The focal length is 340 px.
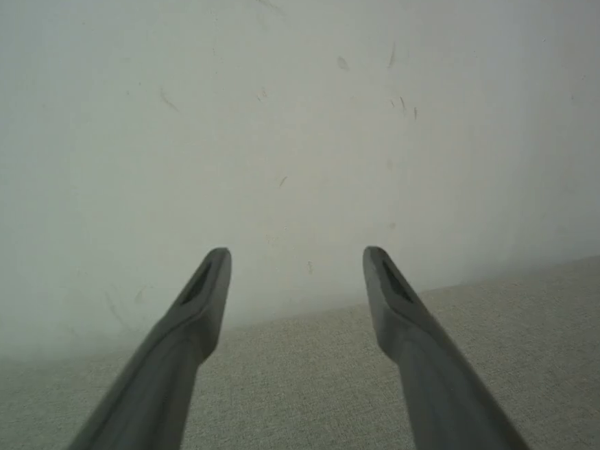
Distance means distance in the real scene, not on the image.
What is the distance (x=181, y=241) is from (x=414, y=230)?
0.33 meters

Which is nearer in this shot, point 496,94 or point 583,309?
point 583,309

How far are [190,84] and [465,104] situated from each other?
1.179ft

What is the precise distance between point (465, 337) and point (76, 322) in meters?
0.47

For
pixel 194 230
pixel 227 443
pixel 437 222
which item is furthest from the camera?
pixel 437 222

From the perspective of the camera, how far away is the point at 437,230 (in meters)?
0.52

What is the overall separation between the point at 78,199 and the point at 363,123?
35.7cm

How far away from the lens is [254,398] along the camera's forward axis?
0.896 feet

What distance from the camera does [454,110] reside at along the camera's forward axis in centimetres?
44.7

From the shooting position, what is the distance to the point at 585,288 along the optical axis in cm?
37.4

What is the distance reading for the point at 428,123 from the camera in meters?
0.45

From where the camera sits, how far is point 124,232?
41.8 cm

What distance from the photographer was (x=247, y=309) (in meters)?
0.50

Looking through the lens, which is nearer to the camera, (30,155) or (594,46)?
(30,155)

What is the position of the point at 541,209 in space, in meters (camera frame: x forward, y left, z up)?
(0.551, -0.410, 0.026)

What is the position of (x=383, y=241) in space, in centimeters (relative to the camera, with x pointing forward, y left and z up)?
(50.2, -12.5, -2.5)

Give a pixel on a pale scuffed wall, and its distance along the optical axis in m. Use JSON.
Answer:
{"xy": [311, 106], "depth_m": 0.406}

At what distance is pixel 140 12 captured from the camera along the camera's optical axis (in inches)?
13.24
